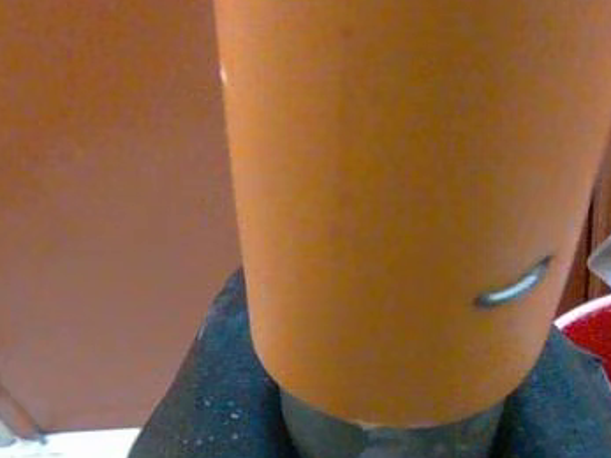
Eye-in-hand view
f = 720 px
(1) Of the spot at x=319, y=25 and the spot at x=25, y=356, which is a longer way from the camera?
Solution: the spot at x=25, y=356
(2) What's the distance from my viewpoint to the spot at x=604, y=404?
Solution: 0.065 m
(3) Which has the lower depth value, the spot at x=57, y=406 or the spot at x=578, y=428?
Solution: the spot at x=578, y=428
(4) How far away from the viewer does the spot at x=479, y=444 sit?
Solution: 0.064 m
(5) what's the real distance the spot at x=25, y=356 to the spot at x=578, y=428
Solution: 0.971 m
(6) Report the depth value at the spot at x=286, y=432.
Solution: 0.064 m
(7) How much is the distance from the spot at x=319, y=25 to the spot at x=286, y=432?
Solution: 0.036 m
